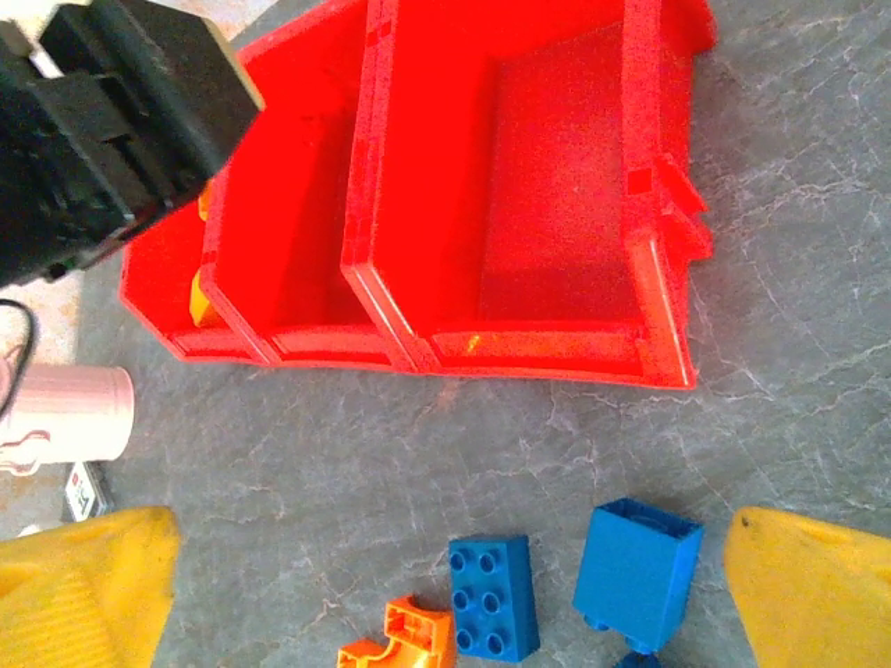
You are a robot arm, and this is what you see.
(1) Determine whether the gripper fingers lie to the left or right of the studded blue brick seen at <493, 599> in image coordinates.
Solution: Left
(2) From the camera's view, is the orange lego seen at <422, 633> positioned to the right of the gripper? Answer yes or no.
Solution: No
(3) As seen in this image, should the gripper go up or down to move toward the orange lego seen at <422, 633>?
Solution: Down
